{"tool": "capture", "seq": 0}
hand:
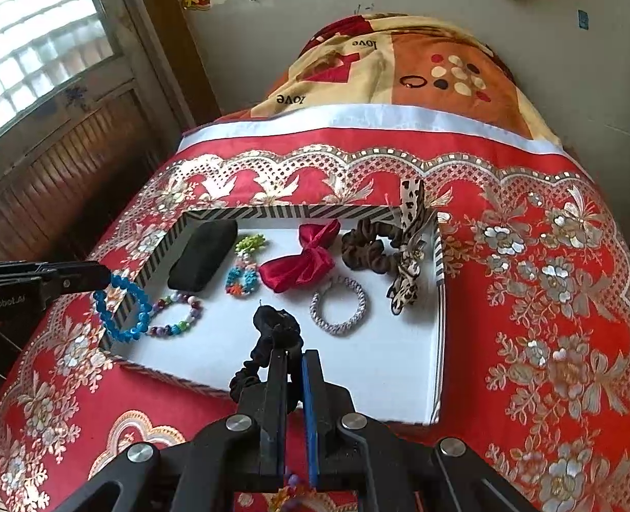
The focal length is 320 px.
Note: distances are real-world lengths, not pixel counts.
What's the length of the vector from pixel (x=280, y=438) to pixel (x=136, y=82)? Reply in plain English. The distance of pixel (x=280, y=438) from pixel (x=136, y=82) is about 858 millimeters.
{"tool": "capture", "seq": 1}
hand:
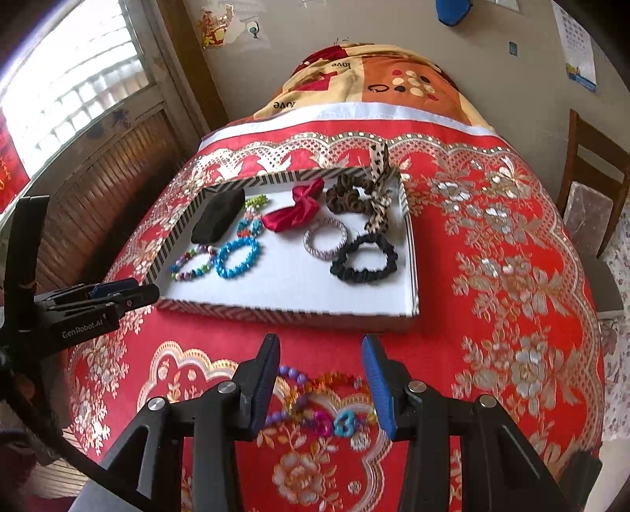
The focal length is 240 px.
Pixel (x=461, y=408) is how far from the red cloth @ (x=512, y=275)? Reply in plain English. Measured point to point, the red cloth @ (x=512, y=275) and pixel (x=461, y=408) are 232 millimeters apart.
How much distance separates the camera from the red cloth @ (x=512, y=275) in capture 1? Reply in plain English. Measured from the camera, the red cloth @ (x=512, y=275) in capture 1 is 212 millimeters away.
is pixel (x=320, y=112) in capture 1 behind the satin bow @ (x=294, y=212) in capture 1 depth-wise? Yep
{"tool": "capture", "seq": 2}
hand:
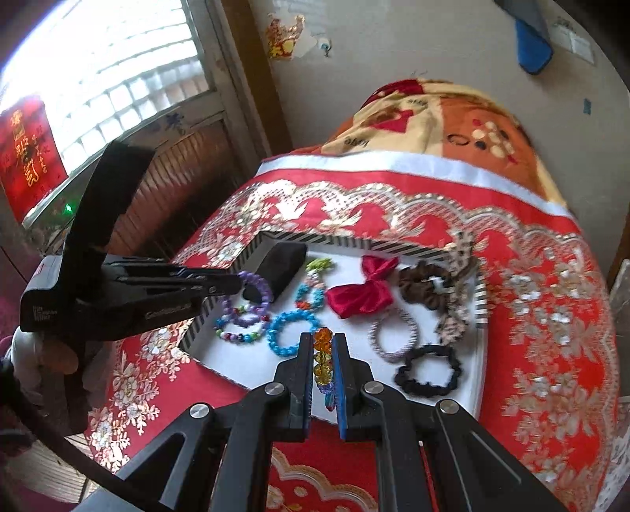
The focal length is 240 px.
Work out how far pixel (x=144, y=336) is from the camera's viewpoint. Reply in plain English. Relative to the camera, pixel (x=144, y=336) sits at a depth of 335 millimeters.
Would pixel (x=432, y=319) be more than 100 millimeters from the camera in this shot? Yep
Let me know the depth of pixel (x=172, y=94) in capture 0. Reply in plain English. From where the picture was taken, pixel (x=172, y=94) in capture 0 is about 732 millimeters away.
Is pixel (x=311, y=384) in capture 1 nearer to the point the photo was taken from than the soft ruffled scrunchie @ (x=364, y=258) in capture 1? Yep
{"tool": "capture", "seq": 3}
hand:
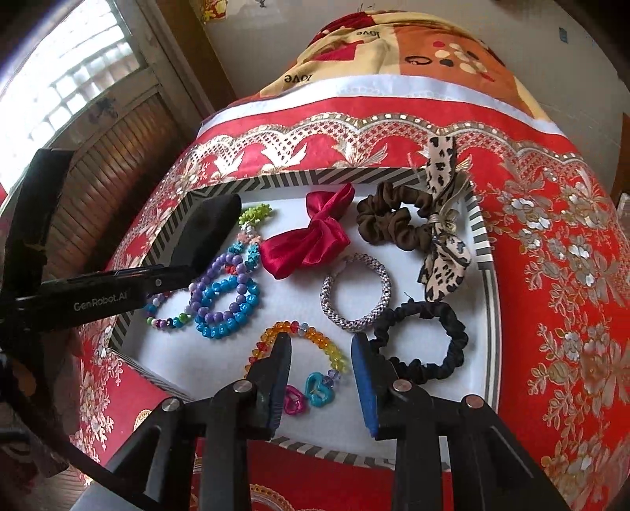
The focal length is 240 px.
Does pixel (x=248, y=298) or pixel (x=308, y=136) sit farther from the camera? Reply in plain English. For pixel (x=248, y=298) versus pixel (x=308, y=136), the deeper object is pixel (x=308, y=136).
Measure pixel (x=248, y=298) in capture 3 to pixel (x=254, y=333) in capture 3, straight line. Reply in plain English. The straight-line distance between pixel (x=248, y=298) in capture 3 and pixel (x=254, y=333) in capture 3 is 30 millimeters.
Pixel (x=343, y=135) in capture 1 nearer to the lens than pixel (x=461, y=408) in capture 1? Nope
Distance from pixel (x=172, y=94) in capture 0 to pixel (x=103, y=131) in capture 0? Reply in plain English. Pixel (x=172, y=94) in capture 0 lies at a distance from pixel (x=103, y=131) in capture 0 of about 244 millimeters.
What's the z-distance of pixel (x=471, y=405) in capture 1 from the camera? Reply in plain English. Pixel (x=471, y=405) in capture 1 lies at roughly 65 millimeters from the camera.
